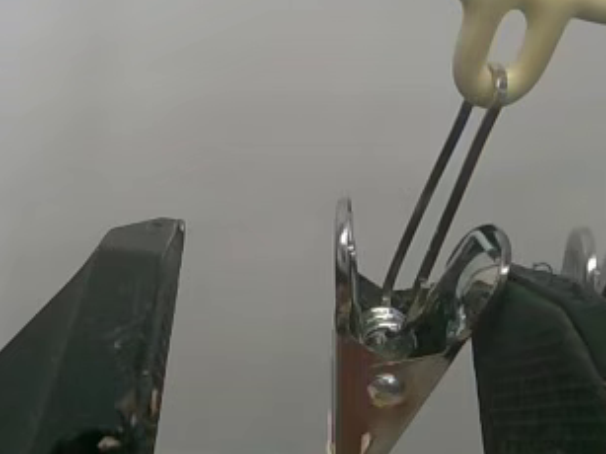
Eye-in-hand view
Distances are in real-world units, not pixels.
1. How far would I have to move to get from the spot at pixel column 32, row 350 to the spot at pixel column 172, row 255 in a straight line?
2.0 cm
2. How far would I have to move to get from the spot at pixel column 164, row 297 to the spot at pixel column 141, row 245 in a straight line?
1.0 cm
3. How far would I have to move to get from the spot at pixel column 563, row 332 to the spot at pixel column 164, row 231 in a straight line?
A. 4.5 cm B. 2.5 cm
A
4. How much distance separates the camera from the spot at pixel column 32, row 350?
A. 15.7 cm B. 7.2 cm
B
